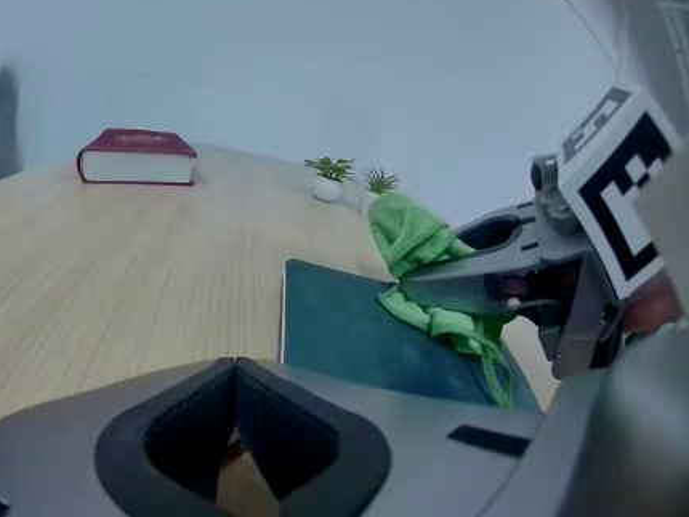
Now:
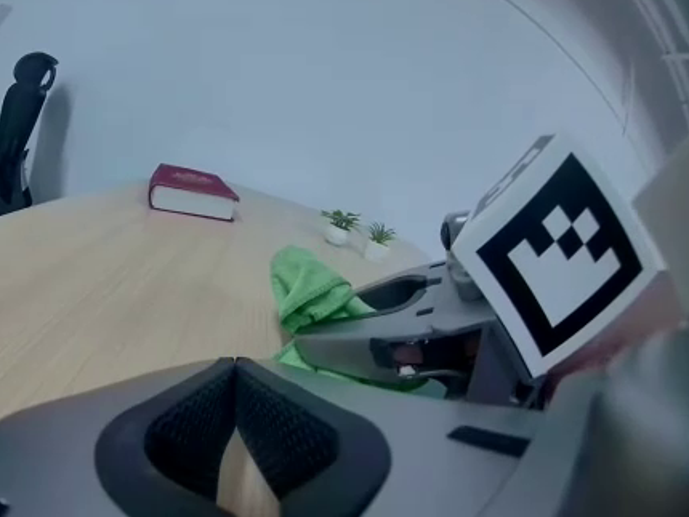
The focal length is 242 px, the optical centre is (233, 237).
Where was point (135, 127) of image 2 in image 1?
[86, 96]
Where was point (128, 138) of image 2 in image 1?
[81, 110]
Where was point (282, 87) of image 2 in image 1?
[247, 28]
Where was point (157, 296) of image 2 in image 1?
[55, 316]
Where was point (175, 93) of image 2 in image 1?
[125, 51]
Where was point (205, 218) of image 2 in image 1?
[157, 185]
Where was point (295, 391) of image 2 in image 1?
on the gripper
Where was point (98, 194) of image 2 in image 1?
[24, 175]
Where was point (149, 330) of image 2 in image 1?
[29, 382]
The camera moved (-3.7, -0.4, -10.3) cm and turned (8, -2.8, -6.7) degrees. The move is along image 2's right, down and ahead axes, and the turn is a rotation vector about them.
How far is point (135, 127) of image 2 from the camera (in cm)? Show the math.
Same point in image 1: (86, 96)
Lens distortion: too large to triangulate
Estimated depth ≈ 105.0 cm
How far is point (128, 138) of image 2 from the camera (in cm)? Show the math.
Same point in image 1: (81, 110)
Lens distortion: too large to triangulate
Estimated depth ≈ 107.4 cm
